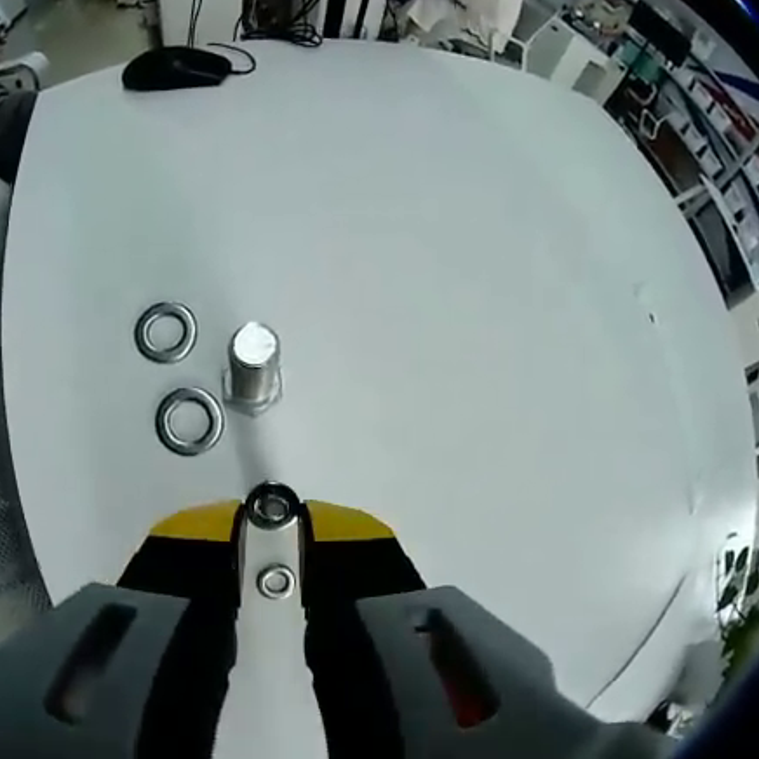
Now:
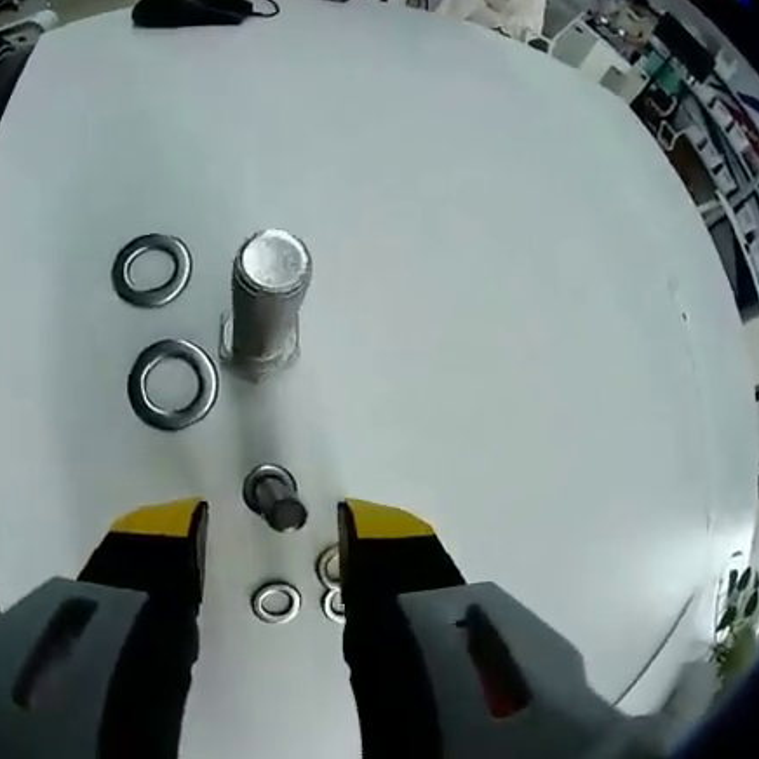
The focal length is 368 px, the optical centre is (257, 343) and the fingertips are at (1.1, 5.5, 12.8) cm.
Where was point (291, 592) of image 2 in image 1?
[289, 573]
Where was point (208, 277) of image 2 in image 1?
[210, 339]
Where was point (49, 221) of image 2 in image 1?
[74, 291]
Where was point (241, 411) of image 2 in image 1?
[243, 439]
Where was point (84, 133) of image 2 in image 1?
[93, 208]
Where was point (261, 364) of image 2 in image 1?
[255, 404]
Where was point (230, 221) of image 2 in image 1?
[224, 283]
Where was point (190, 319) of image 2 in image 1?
[199, 371]
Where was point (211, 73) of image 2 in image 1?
[200, 141]
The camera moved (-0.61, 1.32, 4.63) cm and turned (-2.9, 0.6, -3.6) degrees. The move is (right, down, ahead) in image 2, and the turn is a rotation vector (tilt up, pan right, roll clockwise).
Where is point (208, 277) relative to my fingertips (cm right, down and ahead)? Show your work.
Same point in image 1: (210, 339)
Lens distortion: small
Without the rotation = (210, 339) rotated by (2.9, -0.6, 3.6) degrees = (207, 317)
Shift in y = 317 - 277 = 40 px
Pixels from centre = 317 - 343 = -26 px
Depth = (focal length * move down - pixels from centre * move ahead) / shift = (368 * 1.32 - (-26) * 4.63) / 40 = (485.76 - (-120.38)) / 40 = 606.14 / 40 = 15.2 cm
Right of the camera = (x - centre x) * depth / focal length = (208 - 257) * 15.2 / 368 = -2.0 cm
Down from the camera = (y - centre y) * depth / focal length = (277 - 343) * 15.2 / 368 = -2.7 cm
Offset = (right, down, depth) - fingertips = (-2.0, -2.7, 15.2) - (1.1, 5.5, 12.8) = (-3.1, -8.2, 2.4) cm
Is that point where the fingertips would close? no
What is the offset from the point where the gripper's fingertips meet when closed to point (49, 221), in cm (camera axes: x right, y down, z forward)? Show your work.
Same point in image 1: (74, 291)
Lens distortion: too large to triangulate
Depth by eye: about 16.6 cm
Right of the camera: about -11.1 cm
Down from the camera: about -6.5 cm
Offset = (right, down, depth) - fingertips = (-11.1, -6.5, 16.6) - (1.1, 5.5, 12.8) = (-12.2, -12.0, 3.8) cm
Is that point where the fingertips would close? no
